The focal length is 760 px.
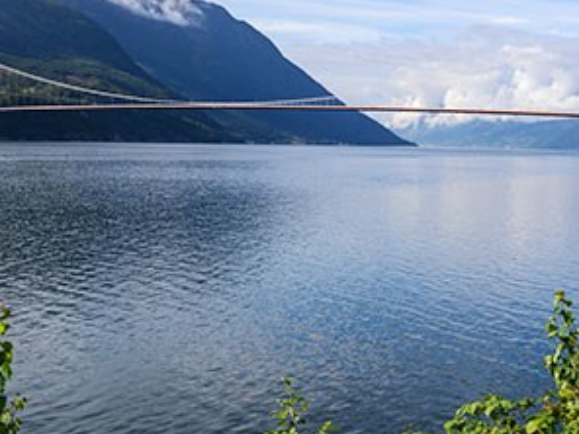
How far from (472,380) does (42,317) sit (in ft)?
59.9

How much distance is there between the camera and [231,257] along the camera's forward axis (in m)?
47.9

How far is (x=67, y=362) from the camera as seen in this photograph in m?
27.2

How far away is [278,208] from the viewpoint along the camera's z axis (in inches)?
2928

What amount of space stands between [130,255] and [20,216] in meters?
19.0

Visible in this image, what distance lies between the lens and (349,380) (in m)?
25.0

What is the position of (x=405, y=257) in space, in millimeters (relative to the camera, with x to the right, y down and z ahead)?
(7449, 2570, 48172)

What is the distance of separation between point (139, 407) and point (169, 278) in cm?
1854

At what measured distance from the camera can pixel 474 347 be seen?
28.3 metres

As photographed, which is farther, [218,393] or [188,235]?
[188,235]

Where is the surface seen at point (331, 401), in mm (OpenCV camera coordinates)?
(1304, 5515, 23118)

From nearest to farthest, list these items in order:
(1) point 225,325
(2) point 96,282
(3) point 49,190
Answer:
1. (1) point 225,325
2. (2) point 96,282
3. (3) point 49,190

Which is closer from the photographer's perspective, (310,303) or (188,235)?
(310,303)

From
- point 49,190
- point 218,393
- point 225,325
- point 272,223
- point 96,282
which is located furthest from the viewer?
point 49,190

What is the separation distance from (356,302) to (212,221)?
2867 centimetres

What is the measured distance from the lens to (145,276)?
4172 cm

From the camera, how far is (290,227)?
6109 centimetres

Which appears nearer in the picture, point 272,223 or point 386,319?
point 386,319

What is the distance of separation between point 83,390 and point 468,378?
12103 millimetres

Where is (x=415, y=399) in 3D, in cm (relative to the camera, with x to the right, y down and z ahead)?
(385, 555, 2312)

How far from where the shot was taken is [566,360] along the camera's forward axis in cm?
1065

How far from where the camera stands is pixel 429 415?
22.0 meters

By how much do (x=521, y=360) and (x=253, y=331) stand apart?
1078 cm
